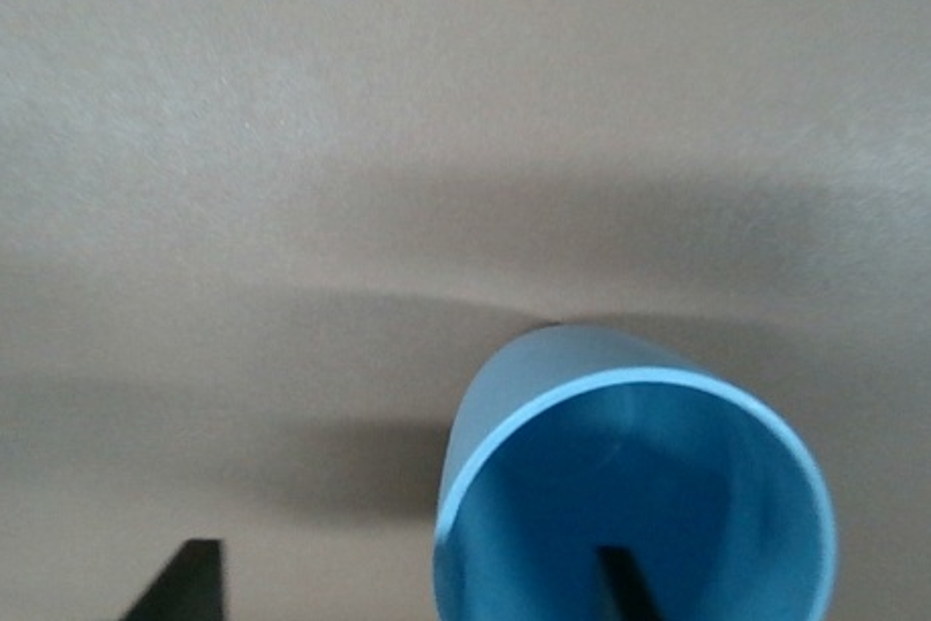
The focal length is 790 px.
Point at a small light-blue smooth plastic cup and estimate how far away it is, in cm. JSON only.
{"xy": [597, 439], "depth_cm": 25.6}
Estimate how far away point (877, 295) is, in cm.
25.1
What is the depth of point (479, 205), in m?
0.243
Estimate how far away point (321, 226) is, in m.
0.242
